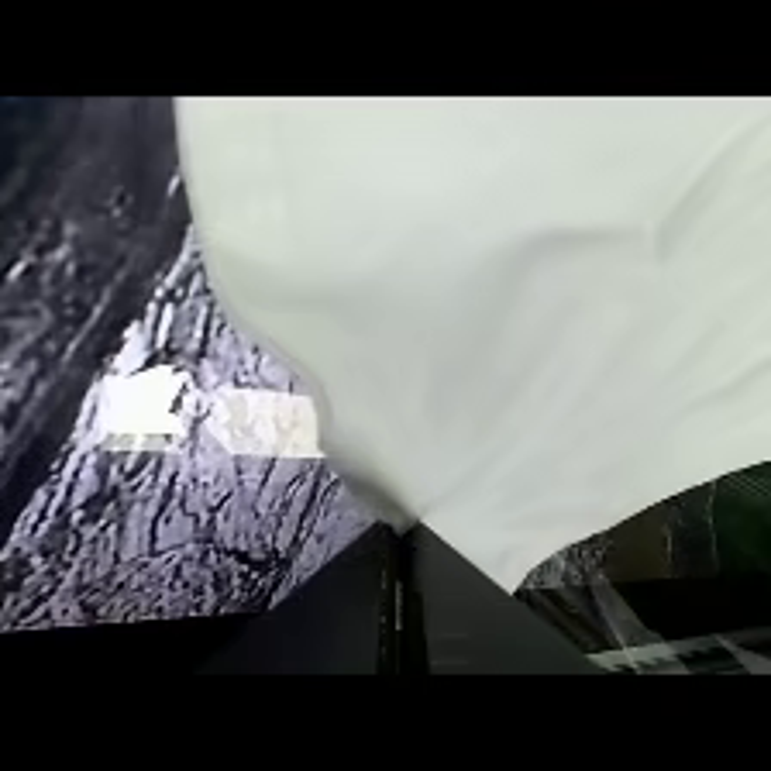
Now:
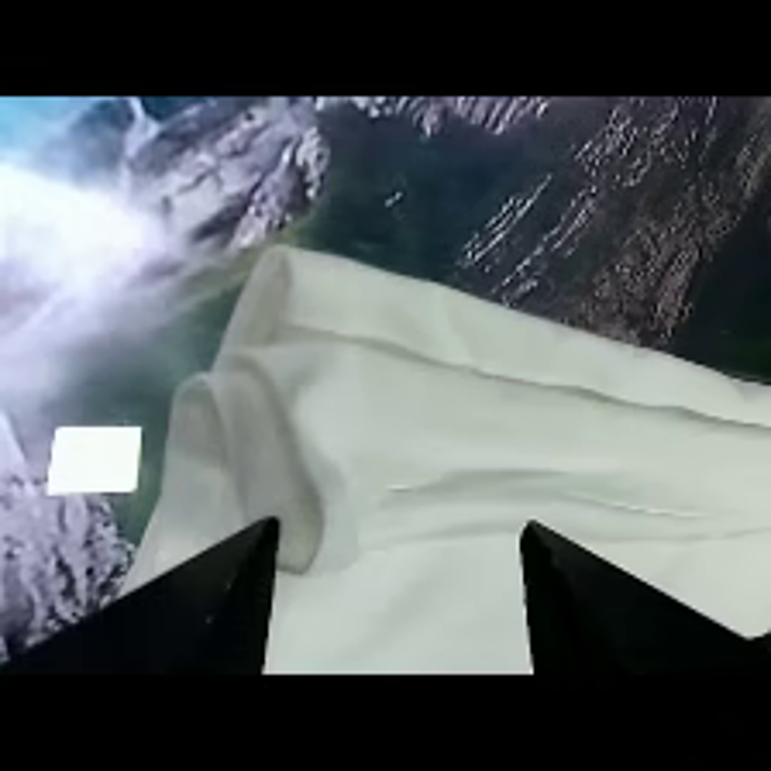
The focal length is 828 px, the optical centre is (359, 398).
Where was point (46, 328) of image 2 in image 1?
out of view
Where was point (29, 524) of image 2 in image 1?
out of view
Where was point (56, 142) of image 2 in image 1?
out of view
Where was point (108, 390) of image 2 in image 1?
out of view
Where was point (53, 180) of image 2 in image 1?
out of view
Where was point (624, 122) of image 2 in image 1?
out of view
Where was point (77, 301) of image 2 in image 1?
out of view
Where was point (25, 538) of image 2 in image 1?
out of view
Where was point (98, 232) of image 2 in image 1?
out of view
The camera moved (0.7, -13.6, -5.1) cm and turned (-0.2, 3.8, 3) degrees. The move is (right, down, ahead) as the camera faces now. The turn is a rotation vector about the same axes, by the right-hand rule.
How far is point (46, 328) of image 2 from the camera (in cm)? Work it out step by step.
In image 1: out of view, so can't triangulate
Estimated depth ≈ 18.8 cm
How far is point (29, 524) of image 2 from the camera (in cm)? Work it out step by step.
In image 1: out of view, so can't triangulate
Estimated depth ≈ 20.4 cm
